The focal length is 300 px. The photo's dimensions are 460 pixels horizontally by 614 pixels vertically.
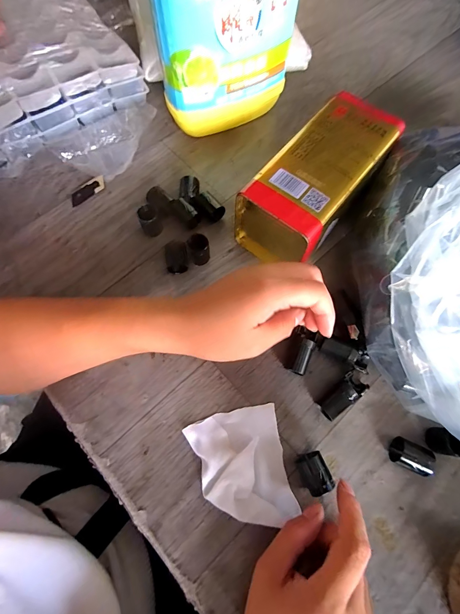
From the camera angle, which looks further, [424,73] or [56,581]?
[424,73]

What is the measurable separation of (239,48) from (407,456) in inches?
16.14

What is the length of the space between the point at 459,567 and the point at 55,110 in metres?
0.584

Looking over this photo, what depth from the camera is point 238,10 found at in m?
0.273

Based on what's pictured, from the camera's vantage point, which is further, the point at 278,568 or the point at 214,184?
the point at 214,184

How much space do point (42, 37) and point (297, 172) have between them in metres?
0.335

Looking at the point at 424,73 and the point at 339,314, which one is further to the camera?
the point at 424,73

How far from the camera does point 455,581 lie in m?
0.229

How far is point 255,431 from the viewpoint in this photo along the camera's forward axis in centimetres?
26.8

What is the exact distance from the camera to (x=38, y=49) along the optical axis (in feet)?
1.116

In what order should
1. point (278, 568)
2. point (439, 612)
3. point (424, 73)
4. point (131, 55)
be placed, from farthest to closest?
point (424, 73) → point (131, 55) → point (439, 612) → point (278, 568)

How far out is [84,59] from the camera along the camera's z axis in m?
0.345

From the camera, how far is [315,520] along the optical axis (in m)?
0.218

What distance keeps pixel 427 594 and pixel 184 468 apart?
0.709ft

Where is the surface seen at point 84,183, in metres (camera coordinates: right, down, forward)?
(-0.171, -0.145, 0.360)

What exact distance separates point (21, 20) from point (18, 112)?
12.2cm

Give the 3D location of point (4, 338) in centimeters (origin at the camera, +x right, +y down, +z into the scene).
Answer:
(-17.2, 2.4, 23.1)

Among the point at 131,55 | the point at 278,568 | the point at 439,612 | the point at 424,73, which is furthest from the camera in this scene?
the point at 424,73

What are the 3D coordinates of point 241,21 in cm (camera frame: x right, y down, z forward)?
(1.1, -26.2, 28.2)

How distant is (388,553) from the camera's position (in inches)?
9.49

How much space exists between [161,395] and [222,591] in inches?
6.31

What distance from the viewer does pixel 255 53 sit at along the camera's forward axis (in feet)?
1.028

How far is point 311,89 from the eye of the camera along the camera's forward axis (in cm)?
42.5
